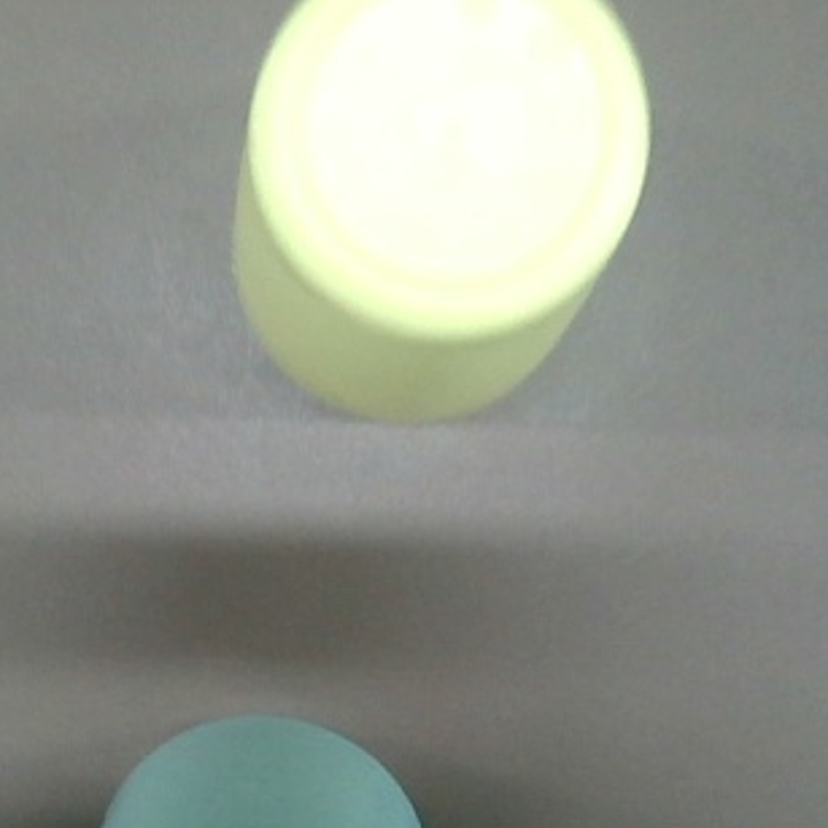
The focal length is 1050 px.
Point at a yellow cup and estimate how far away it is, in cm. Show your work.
Pixel: (446, 136)
Edge pixels: (249, 129), (626, 223)
Span in the image = sqrt((626 - 249)^2 + (223 - 129)^2) = 389 px
Physical span: about 5.5 cm
Distance = focal length * physical span / span in the image = 1050 * 5.5 / 389 = 14.8 cm
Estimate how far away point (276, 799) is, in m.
0.191
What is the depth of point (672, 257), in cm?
22.3
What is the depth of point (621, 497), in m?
0.227
